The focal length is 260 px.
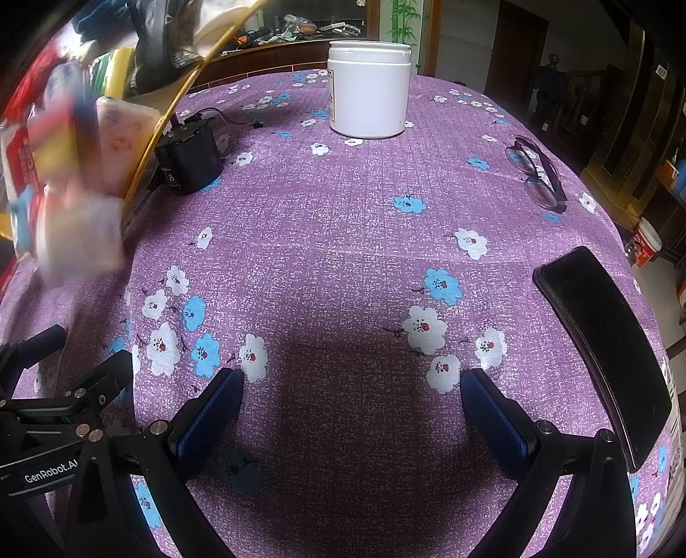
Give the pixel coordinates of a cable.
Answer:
[257,124]

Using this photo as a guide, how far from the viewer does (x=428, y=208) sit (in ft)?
0.582

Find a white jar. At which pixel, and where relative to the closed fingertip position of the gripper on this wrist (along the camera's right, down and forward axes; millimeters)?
(369, 90), offset (18, -230, 65)

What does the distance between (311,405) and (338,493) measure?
0.135 feet

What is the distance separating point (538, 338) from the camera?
119 mm

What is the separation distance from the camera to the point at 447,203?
7.17 inches

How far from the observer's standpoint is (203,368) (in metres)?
0.115

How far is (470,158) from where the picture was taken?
0.743ft

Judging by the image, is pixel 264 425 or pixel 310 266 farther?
pixel 310 266

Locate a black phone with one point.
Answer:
[600, 344]

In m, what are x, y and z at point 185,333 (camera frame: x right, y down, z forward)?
(-0.090, 0.021, 0.125)

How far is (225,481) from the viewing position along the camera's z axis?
0.085 m

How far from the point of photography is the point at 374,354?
12.0 cm

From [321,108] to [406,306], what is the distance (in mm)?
326

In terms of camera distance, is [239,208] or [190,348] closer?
[190,348]

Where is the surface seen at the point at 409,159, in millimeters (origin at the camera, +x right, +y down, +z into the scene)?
(55, -126, 218)

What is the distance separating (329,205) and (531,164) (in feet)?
0.830

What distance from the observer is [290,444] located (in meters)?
0.097

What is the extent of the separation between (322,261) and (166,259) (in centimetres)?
11.5

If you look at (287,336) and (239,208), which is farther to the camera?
(239,208)
